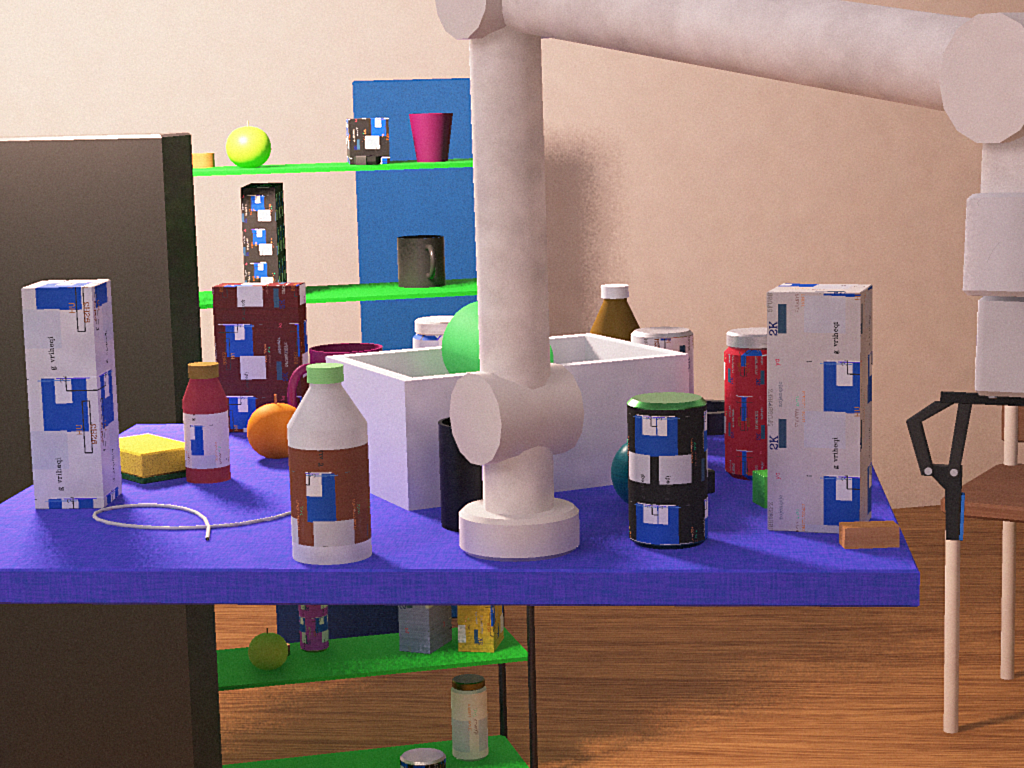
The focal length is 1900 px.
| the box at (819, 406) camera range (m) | 1.6 |
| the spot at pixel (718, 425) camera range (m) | 2.1 |
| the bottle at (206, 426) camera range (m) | 1.9 |
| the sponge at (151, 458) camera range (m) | 1.9 |
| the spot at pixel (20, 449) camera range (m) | 2.9 |
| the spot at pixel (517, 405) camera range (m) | 1.5 |
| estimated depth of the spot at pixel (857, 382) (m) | 1.6 |
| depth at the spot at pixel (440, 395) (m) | 1.7 |
